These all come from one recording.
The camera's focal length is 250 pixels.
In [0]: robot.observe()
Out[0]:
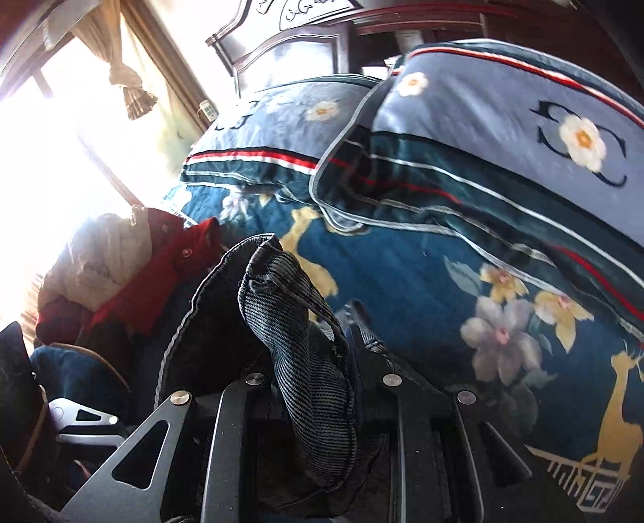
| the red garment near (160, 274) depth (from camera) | 41.8 centimetres |
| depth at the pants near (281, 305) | 9.2 centimetres |
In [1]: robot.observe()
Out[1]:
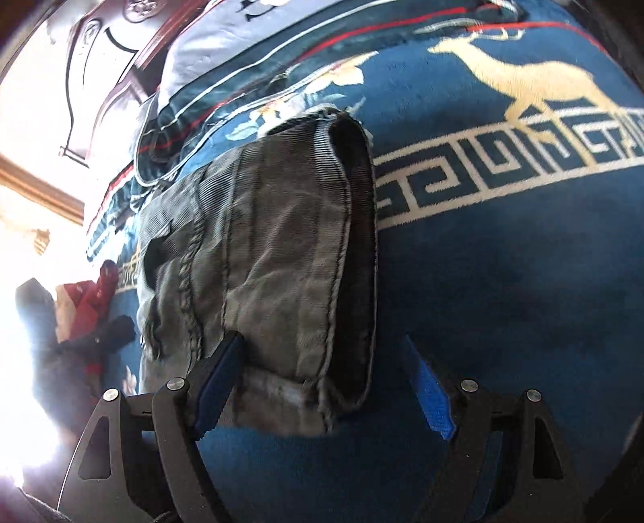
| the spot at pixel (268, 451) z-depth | 13.8 centimetres |
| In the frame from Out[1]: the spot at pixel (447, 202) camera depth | 13.7 centimetres |
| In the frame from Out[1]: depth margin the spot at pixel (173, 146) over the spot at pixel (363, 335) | 25.7 centimetres |
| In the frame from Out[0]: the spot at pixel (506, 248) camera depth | 25.8 centimetres |
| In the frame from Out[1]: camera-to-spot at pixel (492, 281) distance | 11.0 centimetres |
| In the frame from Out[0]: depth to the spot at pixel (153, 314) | 40.7 centimetres |
